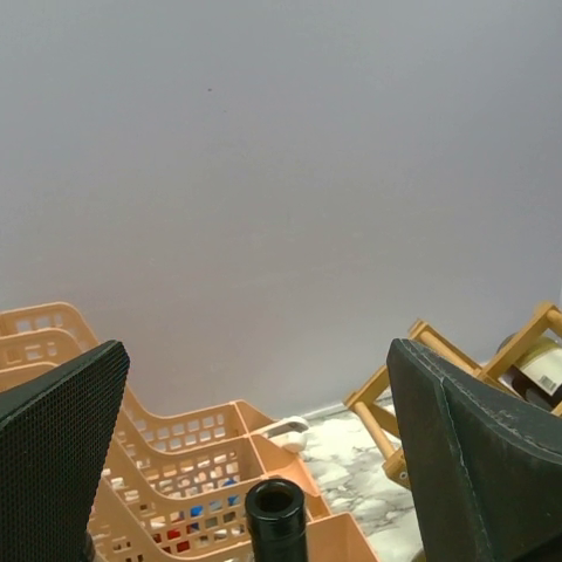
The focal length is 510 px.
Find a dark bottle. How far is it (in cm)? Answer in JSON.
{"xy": [274, 498], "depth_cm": 24.9}
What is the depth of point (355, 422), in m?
0.78
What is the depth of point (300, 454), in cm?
71.7
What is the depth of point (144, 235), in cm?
64.1
